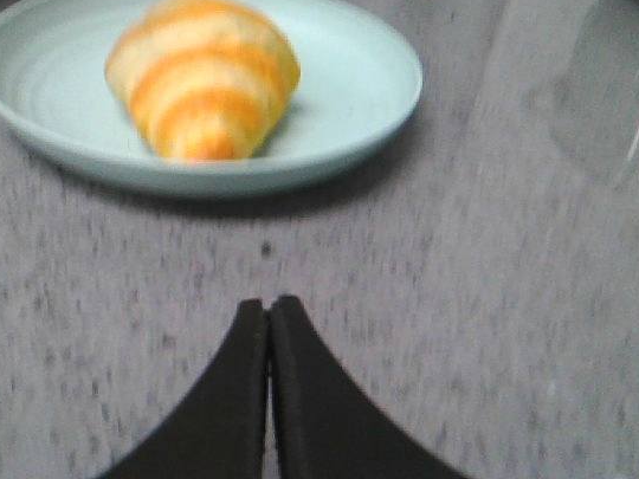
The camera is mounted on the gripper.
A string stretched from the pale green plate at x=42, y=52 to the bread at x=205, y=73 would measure 0.113 metres.
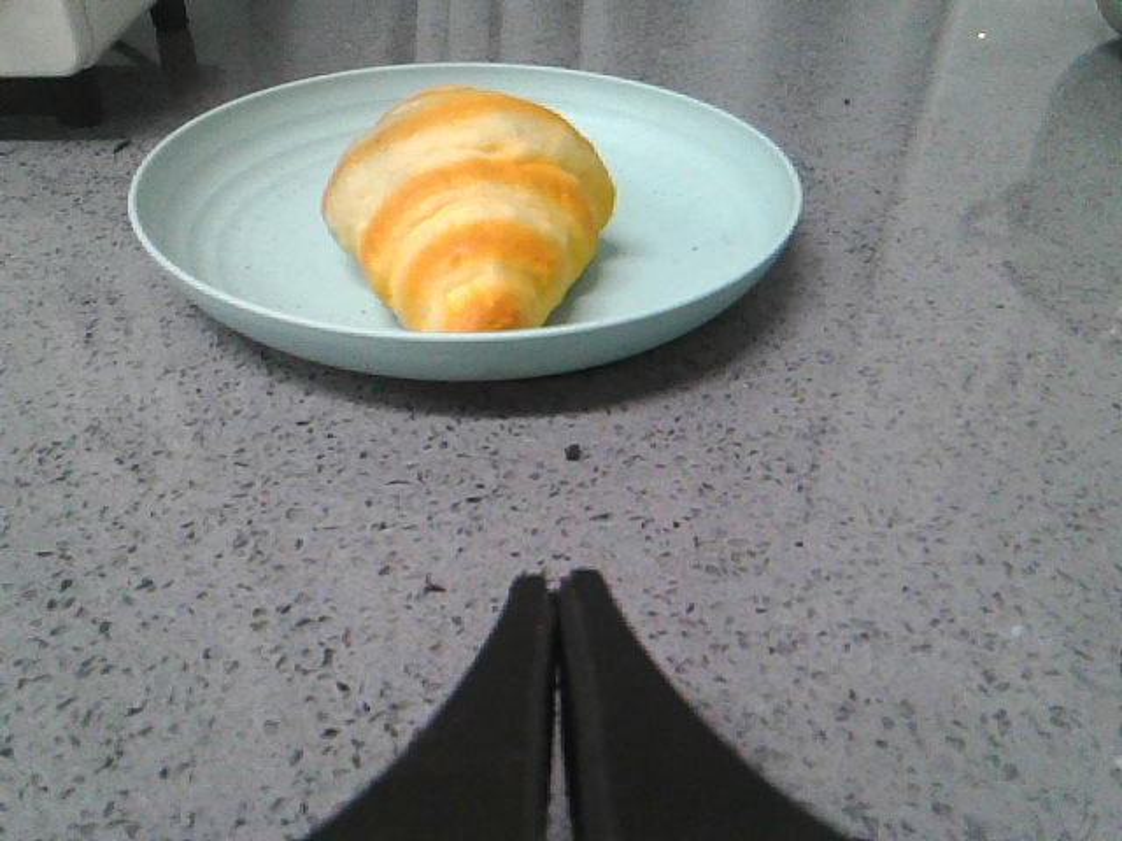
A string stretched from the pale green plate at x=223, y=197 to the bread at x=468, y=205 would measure 0.109 metres.
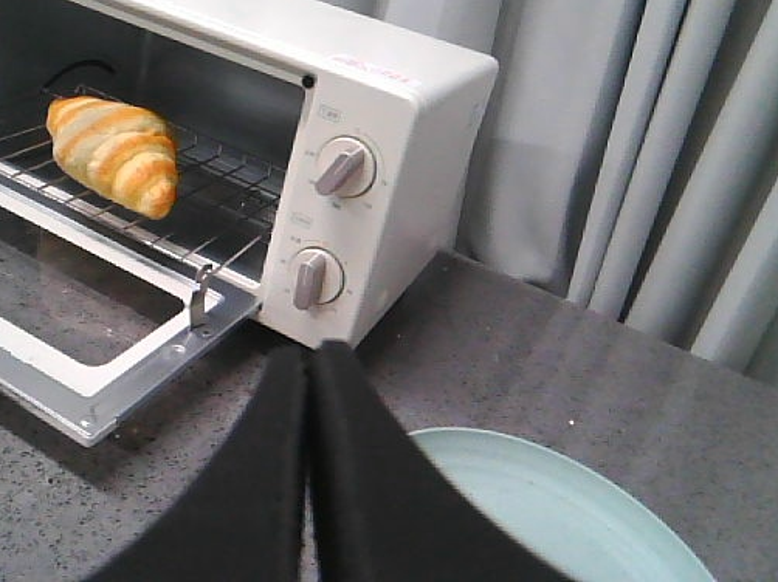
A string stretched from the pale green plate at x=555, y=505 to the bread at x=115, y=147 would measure 0.342 metres.
